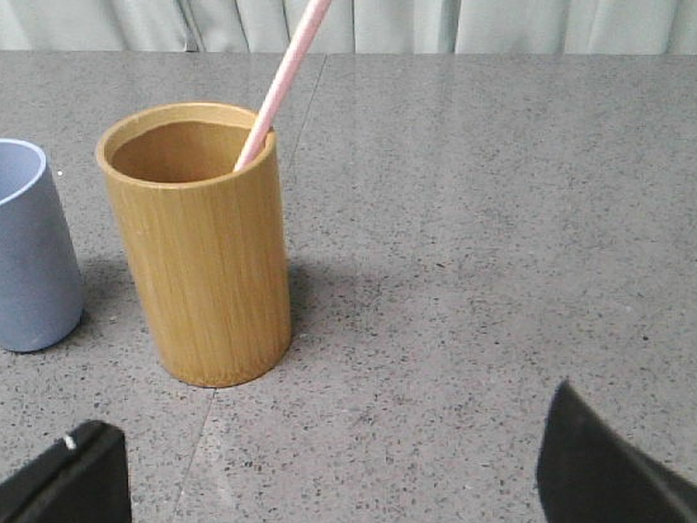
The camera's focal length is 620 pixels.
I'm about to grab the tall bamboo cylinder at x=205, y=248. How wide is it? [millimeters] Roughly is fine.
76
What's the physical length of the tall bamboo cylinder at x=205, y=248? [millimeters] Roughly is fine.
150
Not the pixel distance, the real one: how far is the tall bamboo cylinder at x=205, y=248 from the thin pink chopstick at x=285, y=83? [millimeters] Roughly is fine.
83
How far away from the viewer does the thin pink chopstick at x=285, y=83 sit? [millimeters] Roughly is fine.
285
